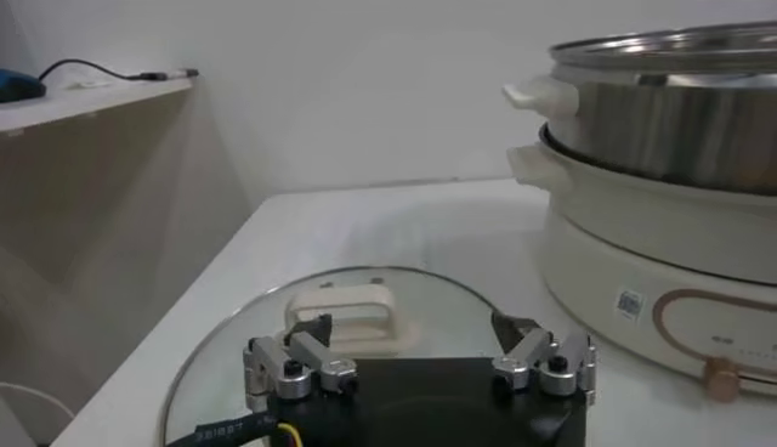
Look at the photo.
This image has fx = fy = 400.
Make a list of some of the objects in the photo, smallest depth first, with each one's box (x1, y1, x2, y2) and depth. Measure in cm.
- stainless steel steamer pot: [505, 22, 777, 196]; 21.3 cm
- white electric cooker: [505, 23, 777, 401]; 23.8 cm
- white shelf: [0, 79, 192, 135]; 36.6 cm
- glass pot lid: [159, 267, 503, 445]; 36.9 cm
- glass pot lid: [550, 22, 777, 74]; 39.1 cm

